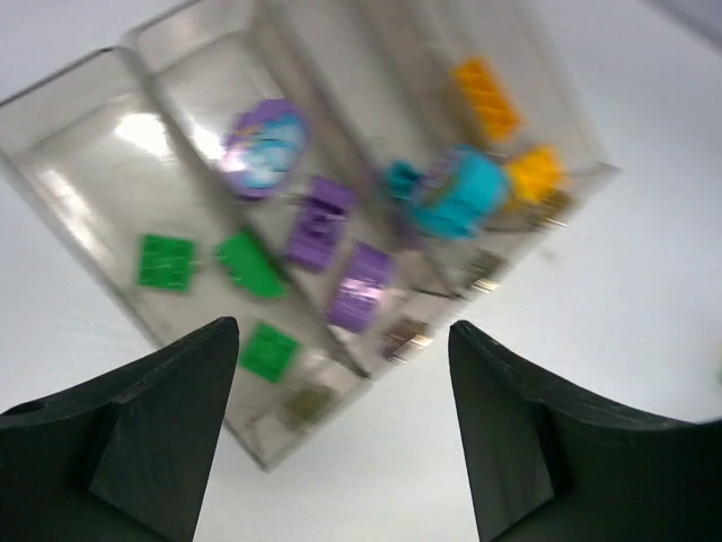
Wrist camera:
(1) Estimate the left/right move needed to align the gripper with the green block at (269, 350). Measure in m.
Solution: 0.051 to the left
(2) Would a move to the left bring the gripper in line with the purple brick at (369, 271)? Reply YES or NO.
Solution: NO
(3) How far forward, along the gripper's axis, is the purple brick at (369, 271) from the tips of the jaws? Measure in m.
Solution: 0.111
